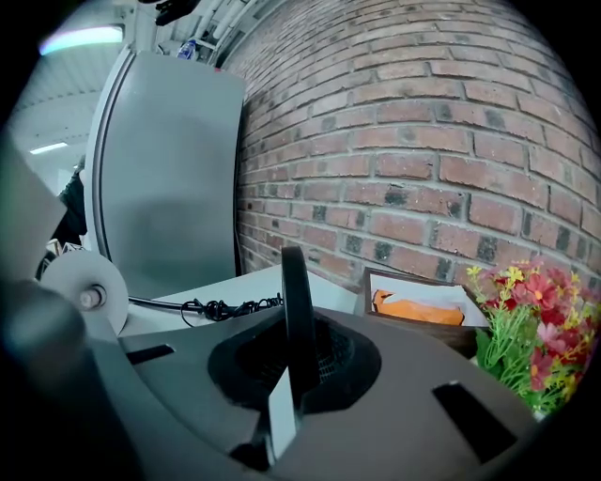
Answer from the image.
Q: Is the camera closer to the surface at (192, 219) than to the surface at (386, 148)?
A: nope
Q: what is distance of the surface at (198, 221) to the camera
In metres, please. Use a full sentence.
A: The camera's distance to the surface at (198, 221) comes out to 0.457 metres.
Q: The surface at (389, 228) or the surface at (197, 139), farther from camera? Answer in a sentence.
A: Between the surface at (197, 139) and the surface at (389, 228), the one that lies farther from the camera is the surface at (197, 139).
